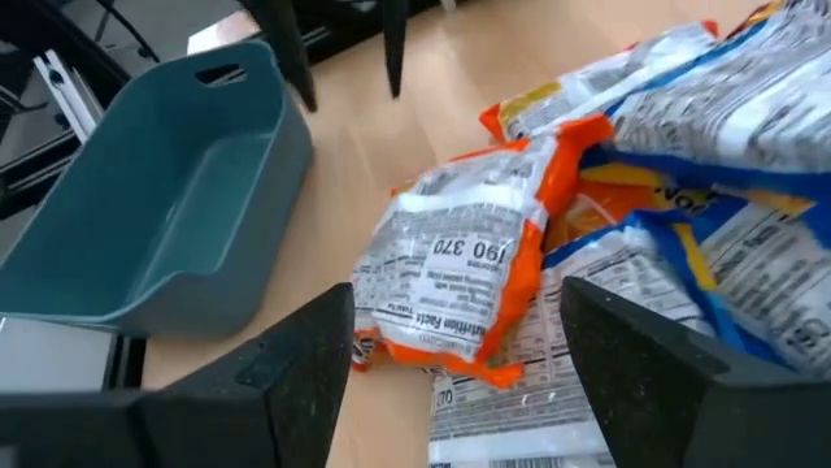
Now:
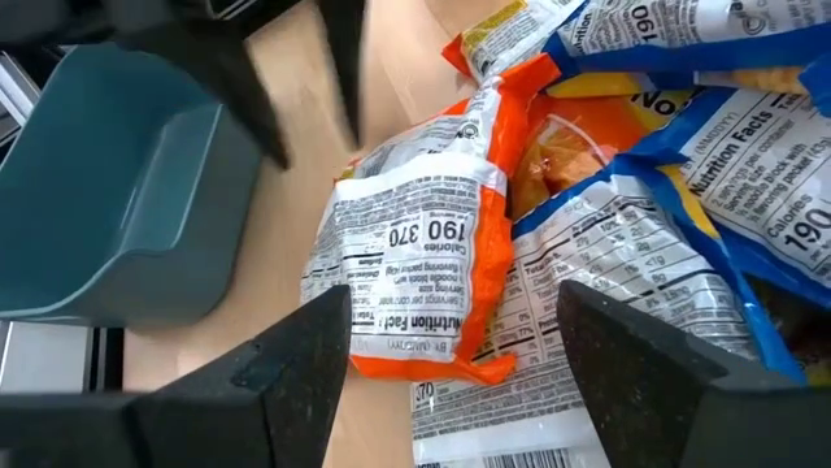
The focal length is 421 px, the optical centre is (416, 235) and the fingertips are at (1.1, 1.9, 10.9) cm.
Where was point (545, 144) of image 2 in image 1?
[573, 221]
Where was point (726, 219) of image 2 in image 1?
[735, 315]
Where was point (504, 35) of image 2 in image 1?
[540, 112]
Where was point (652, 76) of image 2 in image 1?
[675, 176]
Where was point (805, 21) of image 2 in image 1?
[808, 167]
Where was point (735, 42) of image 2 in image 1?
[749, 171]
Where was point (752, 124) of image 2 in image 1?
[761, 235]
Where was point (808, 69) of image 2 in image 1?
[811, 207]
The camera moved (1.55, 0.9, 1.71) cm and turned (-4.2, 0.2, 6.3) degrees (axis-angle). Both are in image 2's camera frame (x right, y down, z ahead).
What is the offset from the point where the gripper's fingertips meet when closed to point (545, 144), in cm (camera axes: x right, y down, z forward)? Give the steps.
Same point in image 1: (573, 221)
Lens distortion: small
With the camera's turn undone = (573, 221) rotated by (4.2, -0.2, -6.3) degrees = (568, 173)
Shift in y = 173 − 144 = 29 px
Pixels from centre = 173 − 235 = -62 px
Depth = (focal length × move down − pixels from centre × move ahead) ÷ shift = (421 × 0.9 − (-62) × 1.71) ÷ 29 = (378.9 − (-106.02)) ÷ 29 = 484.92 ÷ 29 = 16.7 cm
Right of the camera = (x − centre x) × depth ÷ focal length = (545 − 416) × 16.7 ÷ 421 = 5.1 cm
Down from the camera = (y − centre y) × depth ÷ focal length = (144 − 235) × 16.7 ÷ 421 = -3.6 cm
From the fingertips = (right, down, depth) − fingertips = (5.1, -3.6, 16.7) − (1.1, 1.9, 10.9) = (4.0, -5.5, 5.8) cm
Would the fingertips close on that exact spot? no
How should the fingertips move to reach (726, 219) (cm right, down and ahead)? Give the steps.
Same point in image 1: (735, 315)
Lens distortion: small
With the camera's turn undone = (735, 315) rotated by (4.2, -0.2, -6.3) degrees = (735, 248)
Shift in y = 248 − 219 = 29 px
Pixels from centre = 248 − 235 = 13 px
Depth = (focal length × move down − pixels from centre × move ahead) ÷ shift = (421 × 0.9 − 13 × 1.71) ÷ 29 = (378.9 − 22.23) ÷ 29 = 356.67 ÷ 29 = 12.3 cm
Right of the camera = (x − centre x) × depth ÷ focal length = (726 − 416) × 12.3 ÷ 421 = 9.1 cm
Down from the camera = (y − centre y) × depth ÷ focal length = (219 − 235) × 12.3 ÷ 421 = -0.5 cm
From the fingertips = (right, down, depth) − fingertips = (9.1, -0.5, 12.3) − (1.1, 1.9, 10.9) = (8.0, -2.4, 1.4) cm
Would the fingertips close on that exact spot? no
